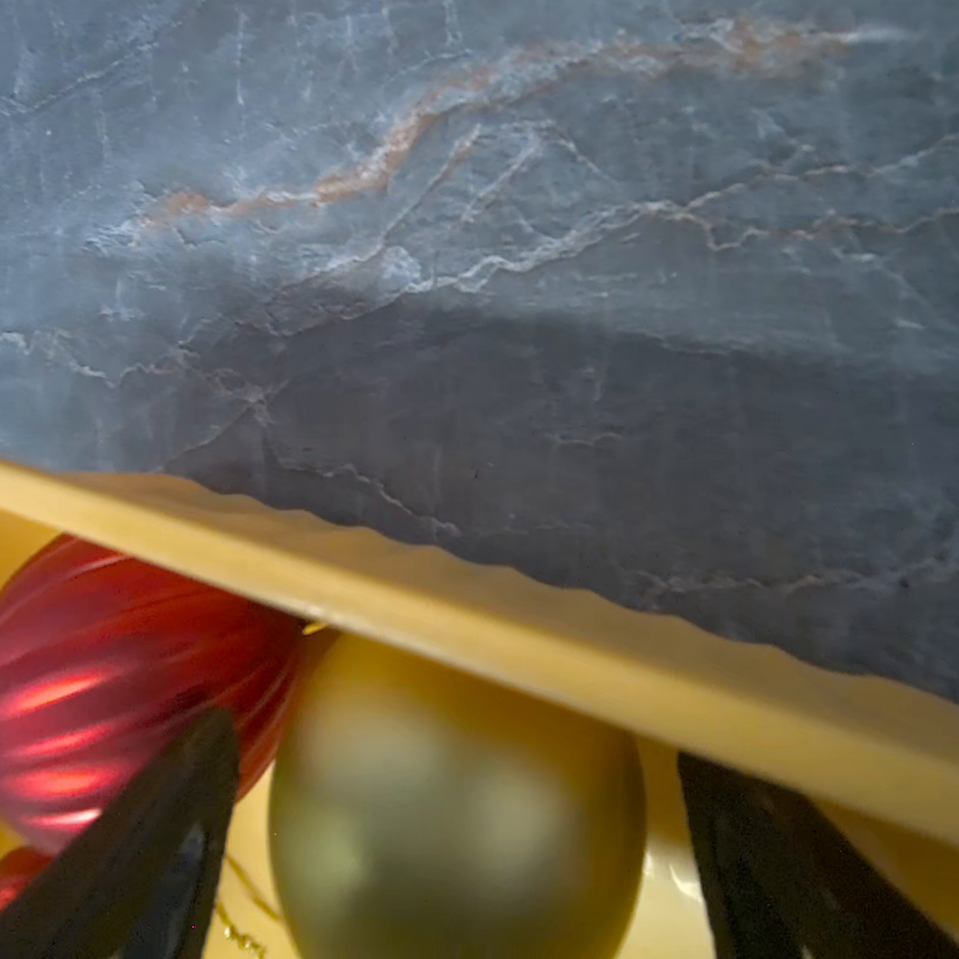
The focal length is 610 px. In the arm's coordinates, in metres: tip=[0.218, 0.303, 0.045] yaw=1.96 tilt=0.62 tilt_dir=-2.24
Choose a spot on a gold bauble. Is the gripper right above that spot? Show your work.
Gold bauble: pixel (455, 815)
Spot straight below the gripper: (458, 747)
Error right in the image ≈ 0.004 m
Error up in the image ≈ -0.002 m
Image right, in the arm's axes = (cos(yaw), sin(yaw)) = (cos(1.96), sin(1.96)) = (-0.379, 0.925)
Image up, in the arm's axes = (-sin(yaw), cos(yaw)) = (-0.925, -0.379)
Move = error right · image right + error up · image up = 0.004 · (-0.379, 0.925) + (-0.002) · (-0.925, -0.379) = (0.000, 0.004) m
Goal = tip + move = (0.218, 0.303) + (0.000, 0.004) = (0.218, 0.307) m
Distance to move = √(0.000² + 0.004²) = 0.004 m
Lined up (within 0.02 m)? 0.004 < 0.02, so yes
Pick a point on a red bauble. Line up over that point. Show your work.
Red bauble: pixel (107, 682)
Spot straight below the gripper: (458, 747)
Error right in the image ≈ -0.049 m
Error up in the image ≈ 0.010 m
Image right, in the arm's axes = (cos(yaw), sin(yaw)) = (cos(1.96), sin(1.96)) = (-0.379, 0.925)
Image up, in the arm's axes = (-sin(yaw), cos(yaw)) = (-0.925, -0.379)
Move = error right · image right + error up · image up = -0.049 · (-0.379, 0.925) + 0.010 · (-0.925, -0.379) = (0.009, -0.049) m
Goal = tip + move = (0.218, 0.303) + (0.009, -0.049) = (0.227, 0.254) m
Distance to move = √(0.009² + (-0.049)²) = 0.050 m
Lined up before the move (within 0.02 m)? 0.050 ≥ 0.02, so no
